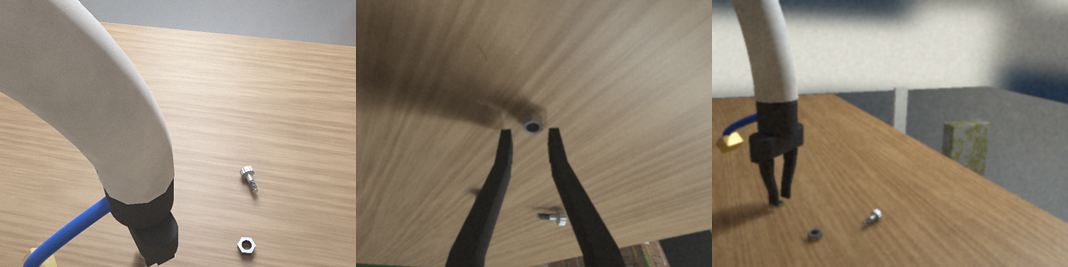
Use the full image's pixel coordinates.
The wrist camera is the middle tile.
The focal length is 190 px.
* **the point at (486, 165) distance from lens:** 17 centimetres
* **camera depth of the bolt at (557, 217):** 25 centimetres
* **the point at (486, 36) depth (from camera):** 8 centimetres
